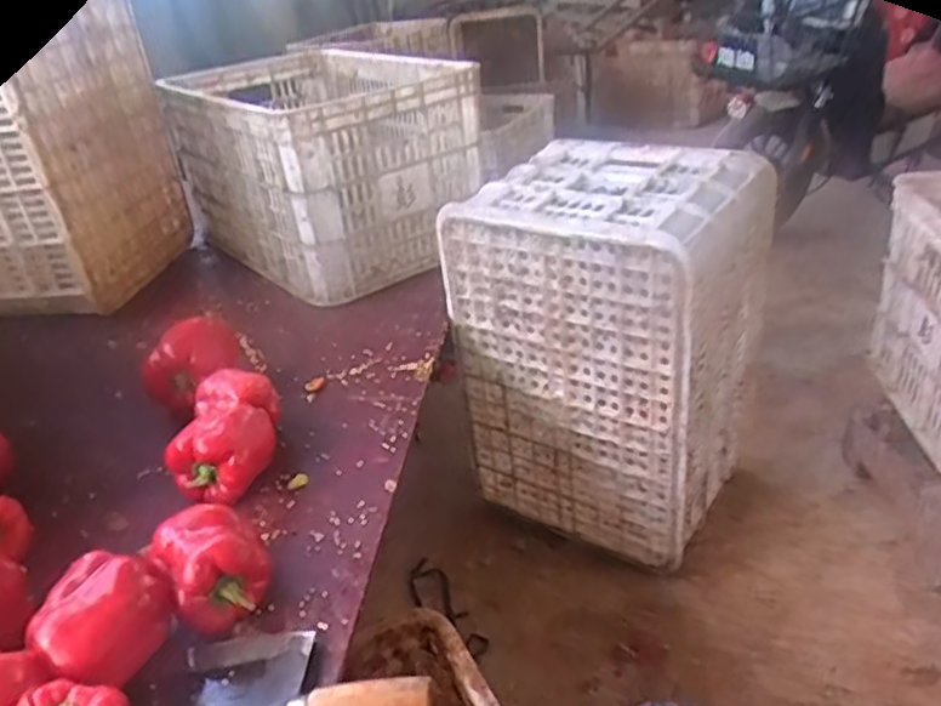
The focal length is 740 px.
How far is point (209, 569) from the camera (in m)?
0.576
